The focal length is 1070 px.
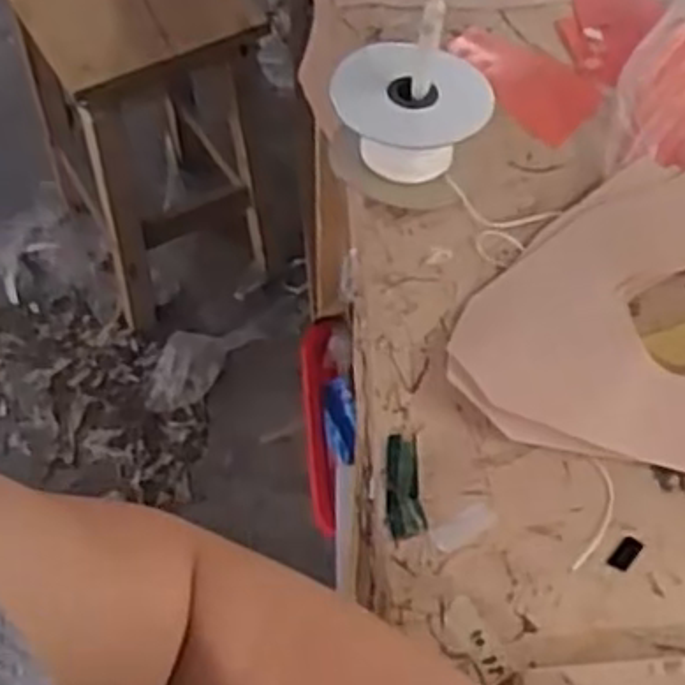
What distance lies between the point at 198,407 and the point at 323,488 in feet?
1.08

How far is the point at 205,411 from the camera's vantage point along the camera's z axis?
138.6 cm

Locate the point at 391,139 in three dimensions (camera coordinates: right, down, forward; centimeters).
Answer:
(2.8, -11.3, 59.9)

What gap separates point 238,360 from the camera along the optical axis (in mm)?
1432

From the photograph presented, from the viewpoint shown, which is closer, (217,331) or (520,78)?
(520,78)

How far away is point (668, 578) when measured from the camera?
0.49 metres

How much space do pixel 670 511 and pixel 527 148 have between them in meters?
0.25

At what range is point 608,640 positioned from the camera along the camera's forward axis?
0.47m

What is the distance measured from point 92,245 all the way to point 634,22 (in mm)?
1006

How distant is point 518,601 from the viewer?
0.49 m

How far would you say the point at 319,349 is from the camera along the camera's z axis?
3.788 ft

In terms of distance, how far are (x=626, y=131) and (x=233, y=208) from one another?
0.81 metres

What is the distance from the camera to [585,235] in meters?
0.59

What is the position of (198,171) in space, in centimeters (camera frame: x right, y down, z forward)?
(-22.3, -26.4, 167.0)

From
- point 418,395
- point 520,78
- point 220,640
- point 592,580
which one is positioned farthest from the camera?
point 520,78

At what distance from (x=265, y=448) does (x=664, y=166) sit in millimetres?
824

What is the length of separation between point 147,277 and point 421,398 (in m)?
0.99

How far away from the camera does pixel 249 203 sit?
1405 mm

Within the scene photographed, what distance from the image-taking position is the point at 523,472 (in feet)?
1.72

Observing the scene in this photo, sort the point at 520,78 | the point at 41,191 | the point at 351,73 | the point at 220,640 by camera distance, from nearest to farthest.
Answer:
the point at 220,640, the point at 351,73, the point at 520,78, the point at 41,191

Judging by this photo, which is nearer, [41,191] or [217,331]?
[217,331]

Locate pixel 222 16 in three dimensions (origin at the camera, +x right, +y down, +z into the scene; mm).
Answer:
(-129, -351, 1163)

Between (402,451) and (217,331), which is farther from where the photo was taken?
(217,331)
